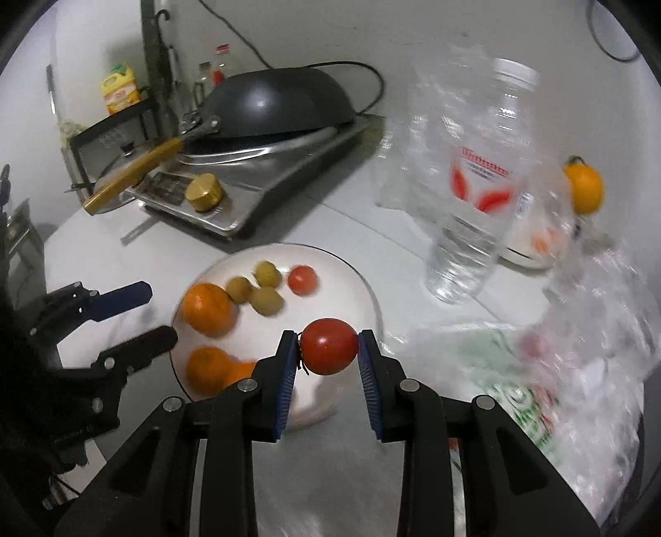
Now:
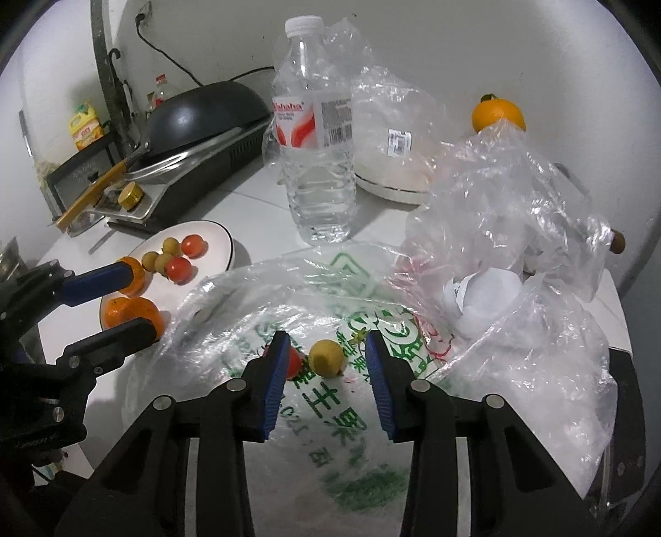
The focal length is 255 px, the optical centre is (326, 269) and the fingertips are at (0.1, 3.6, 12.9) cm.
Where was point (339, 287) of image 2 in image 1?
[481, 358]
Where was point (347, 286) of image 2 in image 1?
[489, 359]
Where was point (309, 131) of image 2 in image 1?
[504, 200]
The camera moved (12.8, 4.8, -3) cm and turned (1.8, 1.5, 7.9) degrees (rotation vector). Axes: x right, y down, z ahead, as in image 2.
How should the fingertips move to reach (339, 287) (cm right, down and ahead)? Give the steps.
Same point in image 1: (481, 358)
Lens distortion: too large to triangulate
Depth by eye ≈ 20.6 cm
Right of the camera = (x - centre x) × depth / focal length = (339 - 326) × 20.6 / 255 = 1.1 cm
Down from the camera = (y - centre y) × depth / focal length = (287 - 269) × 20.6 / 255 = 1.5 cm
From the fingertips = (right, down, depth) - fingertips = (1.1, 1.5, 20.6) - (0.1, 3.6, 12.9) = (1.0, -2.1, 7.7) cm
Between the fingers? no
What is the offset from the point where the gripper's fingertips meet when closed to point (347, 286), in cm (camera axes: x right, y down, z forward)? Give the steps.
Same point in image 1: (489, 359)
Lens distortion: too large to triangulate
Depth by eye ≈ 20.5 cm
Right of the camera = (x - centre x) × depth / focal length = (347 - 326) × 20.5 / 255 = 1.7 cm
Down from the camera = (y - centre y) × depth / focal length = (286 - 269) × 20.5 / 255 = 1.4 cm
From the fingertips = (right, down, depth) - fingertips = (1.7, 1.4, 20.5) - (0.1, 3.6, 12.9) = (1.6, -2.2, 7.6) cm
Between the fingers? no
